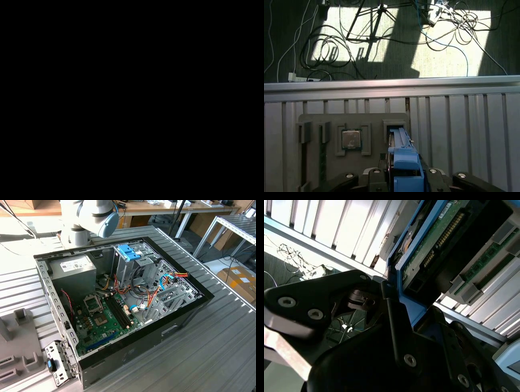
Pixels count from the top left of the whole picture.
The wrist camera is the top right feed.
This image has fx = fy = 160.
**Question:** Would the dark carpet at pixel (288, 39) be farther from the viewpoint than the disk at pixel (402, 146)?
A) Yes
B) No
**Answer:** A)

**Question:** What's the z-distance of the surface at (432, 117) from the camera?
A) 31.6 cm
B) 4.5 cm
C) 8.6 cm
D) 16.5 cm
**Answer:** A)

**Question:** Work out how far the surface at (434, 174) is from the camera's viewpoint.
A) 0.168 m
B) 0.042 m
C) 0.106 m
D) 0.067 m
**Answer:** C)

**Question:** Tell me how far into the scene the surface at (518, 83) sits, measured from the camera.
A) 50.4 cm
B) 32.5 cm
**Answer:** B)

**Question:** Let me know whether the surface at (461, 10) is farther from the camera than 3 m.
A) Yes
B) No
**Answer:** B)

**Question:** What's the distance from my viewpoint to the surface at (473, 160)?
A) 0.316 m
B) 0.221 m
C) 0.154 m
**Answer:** A)

